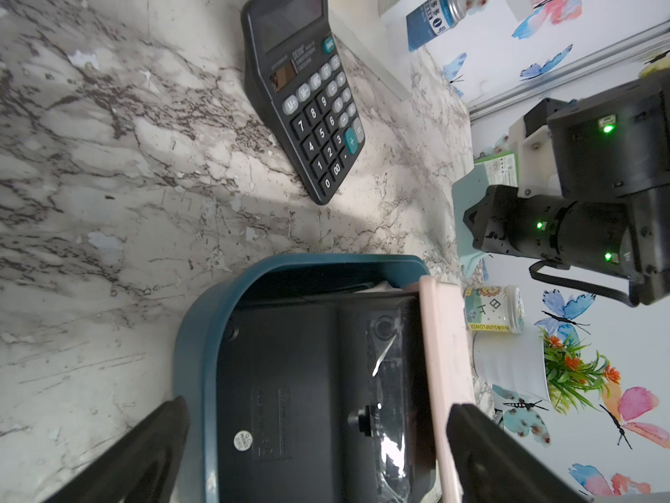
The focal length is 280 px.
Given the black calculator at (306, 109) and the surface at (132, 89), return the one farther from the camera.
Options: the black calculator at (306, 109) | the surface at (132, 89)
the black calculator at (306, 109)
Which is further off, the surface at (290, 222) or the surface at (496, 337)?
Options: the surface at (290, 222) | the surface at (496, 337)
the surface at (496, 337)
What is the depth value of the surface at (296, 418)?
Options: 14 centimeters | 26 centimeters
14 centimeters
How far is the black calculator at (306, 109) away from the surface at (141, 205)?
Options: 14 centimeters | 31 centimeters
14 centimeters
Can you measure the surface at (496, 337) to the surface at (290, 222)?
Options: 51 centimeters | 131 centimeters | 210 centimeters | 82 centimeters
51 centimeters
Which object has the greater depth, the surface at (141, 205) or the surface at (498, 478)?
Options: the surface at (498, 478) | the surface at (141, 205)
the surface at (141, 205)
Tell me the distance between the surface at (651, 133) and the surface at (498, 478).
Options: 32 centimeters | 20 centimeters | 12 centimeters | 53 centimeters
20 centimeters
